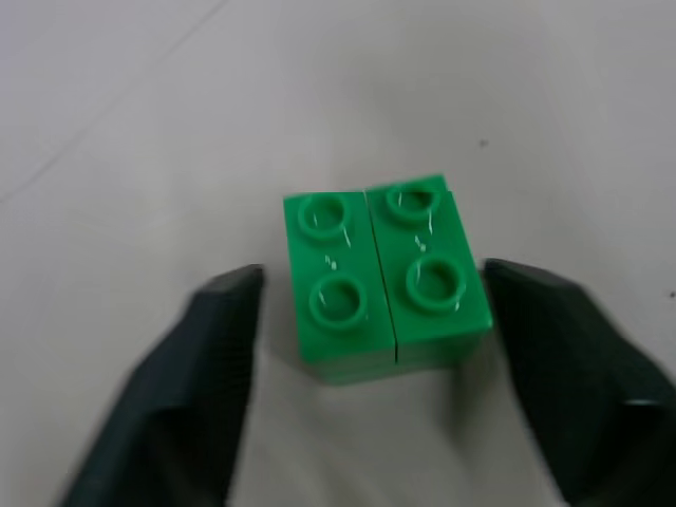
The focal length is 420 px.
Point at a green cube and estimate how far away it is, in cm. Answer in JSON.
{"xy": [345, 335], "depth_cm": 7.9}
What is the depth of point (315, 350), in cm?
7.9
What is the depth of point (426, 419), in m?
0.090
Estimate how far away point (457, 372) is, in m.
0.094
